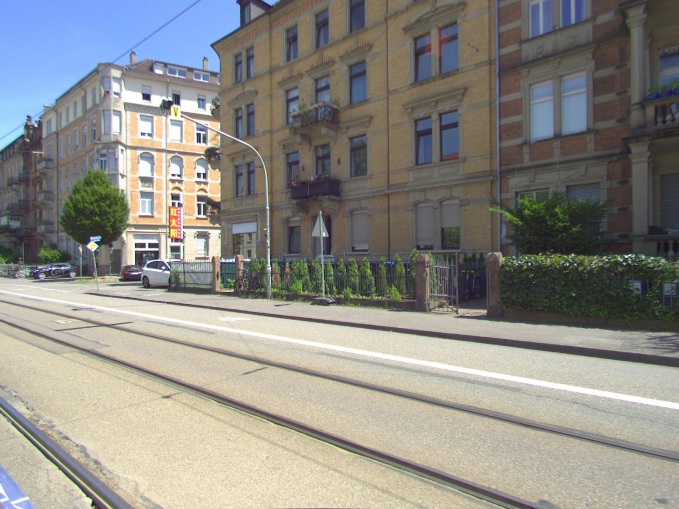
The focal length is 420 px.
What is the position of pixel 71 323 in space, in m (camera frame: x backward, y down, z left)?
(-11.69, 1.90, 7.61)

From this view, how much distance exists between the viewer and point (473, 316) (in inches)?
462

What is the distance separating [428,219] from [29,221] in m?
60.4

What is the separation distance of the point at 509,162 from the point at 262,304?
35.1ft

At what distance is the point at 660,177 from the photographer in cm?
1337

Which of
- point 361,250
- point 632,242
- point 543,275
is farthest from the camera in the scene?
point 361,250

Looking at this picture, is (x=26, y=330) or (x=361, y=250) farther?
(x=361, y=250)

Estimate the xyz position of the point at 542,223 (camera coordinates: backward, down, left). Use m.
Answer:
(-11.88, -0.83, -5.57)

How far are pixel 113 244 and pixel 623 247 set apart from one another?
35676mm

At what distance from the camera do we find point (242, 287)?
16.7m

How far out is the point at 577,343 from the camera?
313 inches

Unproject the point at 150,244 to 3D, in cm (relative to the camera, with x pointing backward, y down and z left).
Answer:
(-4174, -99, 1896)

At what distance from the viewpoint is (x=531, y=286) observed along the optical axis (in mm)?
10075

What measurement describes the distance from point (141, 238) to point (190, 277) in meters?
25.2

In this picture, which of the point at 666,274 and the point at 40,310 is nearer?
the point at 666,274

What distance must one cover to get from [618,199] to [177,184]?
39336mm

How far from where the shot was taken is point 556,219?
1180cm

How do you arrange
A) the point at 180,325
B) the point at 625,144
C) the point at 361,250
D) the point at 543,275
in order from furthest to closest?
1. the point at 361,250
2. the point at 625,144
3. the point at 180,325
4. the point at 543,275

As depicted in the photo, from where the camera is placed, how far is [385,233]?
65.1ft

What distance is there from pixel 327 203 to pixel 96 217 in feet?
75.8

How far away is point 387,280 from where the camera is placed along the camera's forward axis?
1394 centimetres

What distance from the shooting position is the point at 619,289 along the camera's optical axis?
8.96 meters
